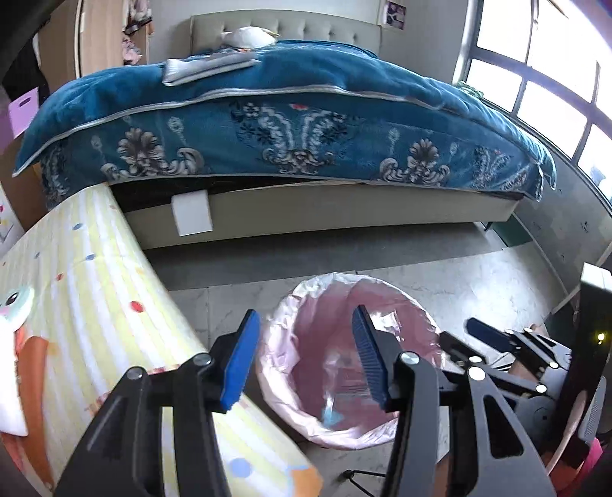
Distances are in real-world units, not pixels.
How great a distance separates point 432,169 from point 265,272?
539 millimetres

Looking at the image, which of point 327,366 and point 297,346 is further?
point 327,366

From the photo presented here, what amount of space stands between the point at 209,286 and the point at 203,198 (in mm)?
281

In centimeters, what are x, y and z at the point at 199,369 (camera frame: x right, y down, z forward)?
(-3.6, 3.8, 6.8)

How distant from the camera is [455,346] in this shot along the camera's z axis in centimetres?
14.8

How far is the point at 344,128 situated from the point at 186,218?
0.37 m

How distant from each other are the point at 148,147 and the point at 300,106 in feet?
0.92

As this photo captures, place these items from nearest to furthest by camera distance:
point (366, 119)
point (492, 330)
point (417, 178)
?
1. point (492, 330)
2. point (366, 119)
3. point (417, 178)

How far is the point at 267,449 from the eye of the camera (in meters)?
0.12

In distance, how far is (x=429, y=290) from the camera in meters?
0.70

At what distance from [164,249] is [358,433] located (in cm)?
75.6

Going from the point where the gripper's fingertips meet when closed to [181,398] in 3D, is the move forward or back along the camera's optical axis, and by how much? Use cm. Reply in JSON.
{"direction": "back", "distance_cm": 7.7}

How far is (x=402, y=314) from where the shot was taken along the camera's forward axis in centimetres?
36.1

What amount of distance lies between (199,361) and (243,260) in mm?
650

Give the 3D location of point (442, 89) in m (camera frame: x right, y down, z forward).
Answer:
(0.293, -0.361, 0.343)

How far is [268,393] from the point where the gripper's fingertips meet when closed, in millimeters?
175

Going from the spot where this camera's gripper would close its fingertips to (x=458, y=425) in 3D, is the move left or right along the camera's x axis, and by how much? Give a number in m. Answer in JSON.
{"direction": "right", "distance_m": 0.052}

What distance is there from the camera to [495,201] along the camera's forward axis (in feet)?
2.31

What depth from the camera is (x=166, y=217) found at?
1.501 feet

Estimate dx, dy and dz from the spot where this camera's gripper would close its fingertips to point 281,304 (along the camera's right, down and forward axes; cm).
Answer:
(-3.3, 2.9, 19.3)

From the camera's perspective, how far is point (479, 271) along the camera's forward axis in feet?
2.59

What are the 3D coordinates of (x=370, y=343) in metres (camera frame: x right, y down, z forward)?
(0.026, 0.034, 0.088)

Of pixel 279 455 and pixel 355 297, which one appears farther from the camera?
pixel 355 297

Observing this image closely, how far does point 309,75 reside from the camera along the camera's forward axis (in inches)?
11.58

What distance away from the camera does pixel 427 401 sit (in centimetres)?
5.2

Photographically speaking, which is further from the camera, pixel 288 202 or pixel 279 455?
pixel 288 202

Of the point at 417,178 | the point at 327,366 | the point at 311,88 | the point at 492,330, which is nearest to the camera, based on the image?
the point at 492,330
